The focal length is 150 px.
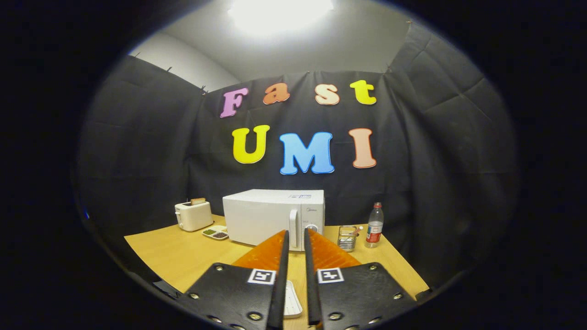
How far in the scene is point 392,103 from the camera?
0.858 m

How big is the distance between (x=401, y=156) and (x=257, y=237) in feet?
3.219

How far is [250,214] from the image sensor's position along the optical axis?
51.4cm

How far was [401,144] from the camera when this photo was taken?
831mm

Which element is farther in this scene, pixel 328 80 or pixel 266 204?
pixel 328 80

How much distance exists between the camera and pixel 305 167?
94.6 cm

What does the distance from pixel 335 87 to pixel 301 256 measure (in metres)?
1.268

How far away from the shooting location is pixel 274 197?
567 millimetres

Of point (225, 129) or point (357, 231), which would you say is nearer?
point (357, 231)

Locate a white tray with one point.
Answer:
(292, 300)

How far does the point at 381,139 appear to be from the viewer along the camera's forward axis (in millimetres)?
885

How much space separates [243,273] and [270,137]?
101.4 cm

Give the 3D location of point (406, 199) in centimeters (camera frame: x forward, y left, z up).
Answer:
(79.0, -71.5, -21.3)

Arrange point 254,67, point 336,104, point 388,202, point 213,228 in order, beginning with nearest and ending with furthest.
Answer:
point 213,228 → point 388,202 → point 336,104 → point 254,67

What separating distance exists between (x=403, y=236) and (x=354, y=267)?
1083 millimetres

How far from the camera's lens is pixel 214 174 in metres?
1.031

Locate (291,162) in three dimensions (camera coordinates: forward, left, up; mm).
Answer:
(961, 44, 59)

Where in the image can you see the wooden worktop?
(183, 257)

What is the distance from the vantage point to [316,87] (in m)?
1.011
